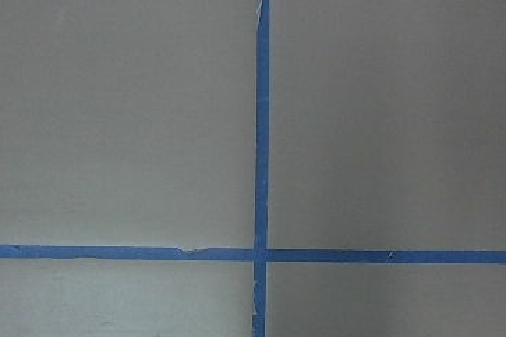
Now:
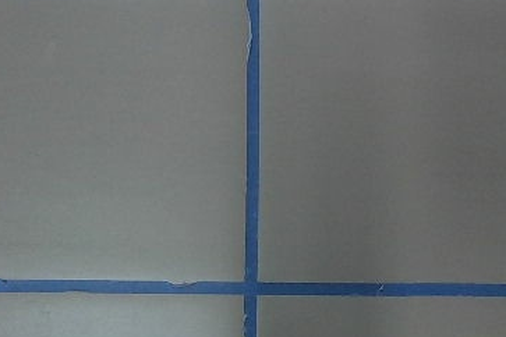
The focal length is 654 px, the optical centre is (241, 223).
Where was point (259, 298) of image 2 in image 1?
[269, 265]
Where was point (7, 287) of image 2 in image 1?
[19, 253]
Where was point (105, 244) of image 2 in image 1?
[115, 211]
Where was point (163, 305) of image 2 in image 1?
[174, 271]
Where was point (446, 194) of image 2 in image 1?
[456, 161]
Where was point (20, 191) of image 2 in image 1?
[31, 158]
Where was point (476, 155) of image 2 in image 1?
[486, 122]
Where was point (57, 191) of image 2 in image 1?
[68, 158]
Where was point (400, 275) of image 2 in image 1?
[409, 242]
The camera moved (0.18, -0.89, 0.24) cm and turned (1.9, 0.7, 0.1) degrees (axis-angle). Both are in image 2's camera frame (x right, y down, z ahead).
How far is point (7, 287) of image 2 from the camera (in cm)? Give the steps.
Same point in image 1: (19, 253)
Lens distortion: small
Corrected for the turn = (19, 253) rotated by (-1.9, -0.7, -0.1) degrees = (10, 275)
Shift in y = 275 - 287 = -12 px
Pixels from centre = 275 - 223 = 52 px
Depth = (focal length * move down - pixels from centre * move ahead) / shift = (654 * (-0.89) - 52 * 0.24) / (-12) = (-582.06 - 12.48) / (-12) = -594.54 / (-12) = 49.5 cm
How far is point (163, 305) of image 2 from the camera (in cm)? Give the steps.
Same point in image 1: (174, 271)
Lens distortion: small
Corrected for the turn = (174, 271) rotated by (-1.9, -0.7, -0.1) degrees = (166, 293)
Shift in y = 293 - 305 = -12 px
Pixels from centre = 293 - 223 = 70 px
Depth = (focal length * move down - pixels from centre * move ahead) / shift = (654 * (-0.89) - 70 * 0.24) / (-12) = (-582.06 - 16.8) / (-12) = -598.86 / (-12) = 49.9 cm
